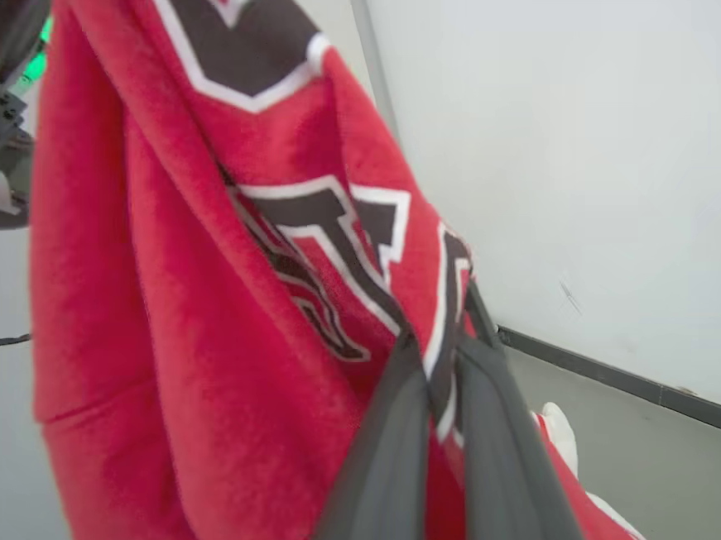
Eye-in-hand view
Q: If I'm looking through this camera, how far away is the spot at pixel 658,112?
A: 428 mm
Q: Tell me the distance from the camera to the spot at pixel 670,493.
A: 498 mm
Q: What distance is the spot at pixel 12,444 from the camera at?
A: 600 mm
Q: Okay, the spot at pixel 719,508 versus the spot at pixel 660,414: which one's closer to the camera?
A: The spot at pixel 719,508
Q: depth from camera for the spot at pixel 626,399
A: 641 mm
